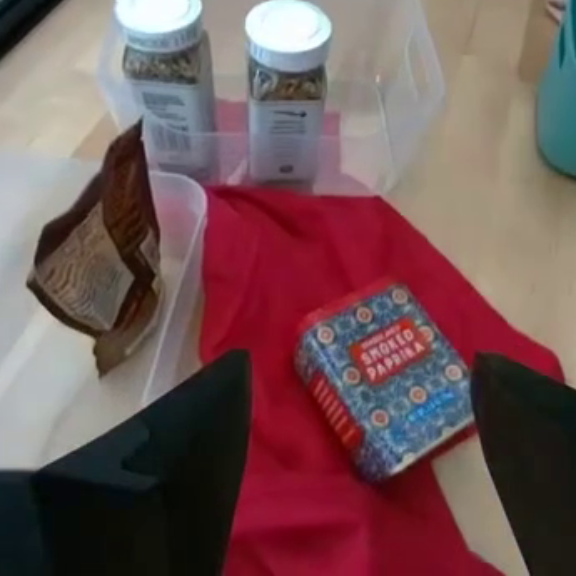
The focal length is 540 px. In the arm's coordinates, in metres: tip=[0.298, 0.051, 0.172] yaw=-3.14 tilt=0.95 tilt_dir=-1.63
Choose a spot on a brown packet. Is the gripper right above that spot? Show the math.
Brown packet: at (96, 282)
Spot straight below the gripper: (301, 508)
Offset right in the picture ≈ -0.092 m
Offset up in the picture ≈ 0.087 m
Picture right, in the arm's axes = (cos(yaw), sin(yaw)) = (cos(-3.14), sin(-3.14)) = (-1.000, -0.002)
Picture up, in the arm's axes = (-sin(yaw), cos(yaw)) = (0.002, -1.000)
Move = offset right × picture right + offset up × picture up = -0.092 × (-1.000, -0.002) + 0.087 × (0.002, -1.000) = (0.092, -0.087) m
New position = tip + move = (0.298, 0.051) + (0.092, -0.087) = (0.390, -0.036) m
Length of the move = √(0.092² + (-0.087)²) = 0.127 m
Lined up (within 0.02 m)? 0.127 ≥ 0.02, so no
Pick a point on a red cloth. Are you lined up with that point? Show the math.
Red cloth: at (299, 247)
Spot straight below the gripper: (301, 508)
Offset right in the picture ≈ 0.001 m
Offset up in the picture ≈ 0.153 m
Picture right, in the arm's axes = (cos(yaw), sin(yaw)) = (cos(-3.14), sin(-3.14)) = (-1.000, -0.002)
Picture up, in the arm's axes = (-sin(yaw), cos(yaw)) = (0.002, -1.000)
Move = offset right × picture right + offset up × picture up = 0.001 × (-1.000, -0.002) + 0.153 × (0.002, -1.000) = (-0.001, -0.153) m
New position = tip + move = (0.298, 0.051) + (-0.001, -0.153) = (0.297, -0.102) m
Length of the move = √((-0.001)² + (-0.153)²) = 0.153 m
Lined up (within 0.02 m)? 0.153 ≥ 0.02, so no
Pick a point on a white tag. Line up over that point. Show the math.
White tag: at (284, 122)
Spot straight below the gripper: (301, 508)
Offset right in the picture ≈ -0.011 m
Offset up in the picture ≈ 0.198 m
Picture right, in the arm's axes = (cos(yaw), sin(yaw)) = (cos(-3.14), sin(-3.14)) = (-1.000, -0.002)
Picture up, in the arm's axes = (-sin(yaw), cos(yaw)) = (0.002, -1.000)
Move = offset right × picture right + offset up × picture up = -0.011 × (-1.000, -0.002) + 0.198 × (0.002, -1.000) = (0.011, -0.198) m
New position = tip + move = (0.298, 0.051) + (0.011, -0.198) = (0.309, -0.147) m
Length of the move = √(0.011² + (-0.198)²) = 0.198 m
Lined up to begin with (within 0.02 m)? 0.198 ≥ 0.02, so no
